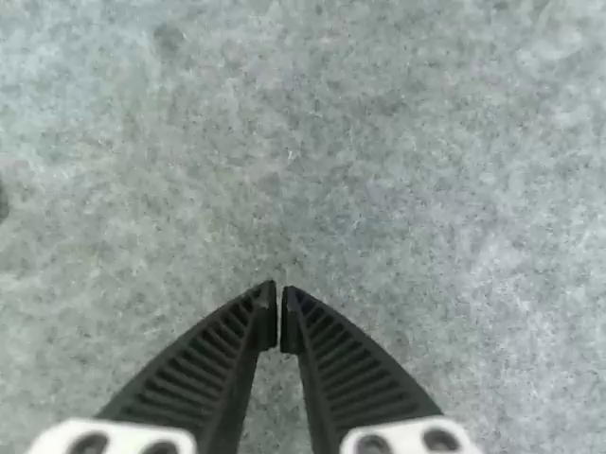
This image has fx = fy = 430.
The spot at pixel (401, 109): more than 320 mm from the lens or not? True or false? false
Guess how far the spot at pixel (422, 353) is from the lens. [millimetres] About 135 mm.
What's the as-the-crow-flies distance from the spot at pixel (422, 353) to the spot at pixel (437, 342) in millimetres? My estimate is 6 mm.
Tell me the distance between the spot at pixel (320, 274) and the spot at pixel (161, 285). [millimetres] ~50 mm
What's the camera's distance to the spot at pixel (387, 140) in millimetres? 141 mm, roughly.
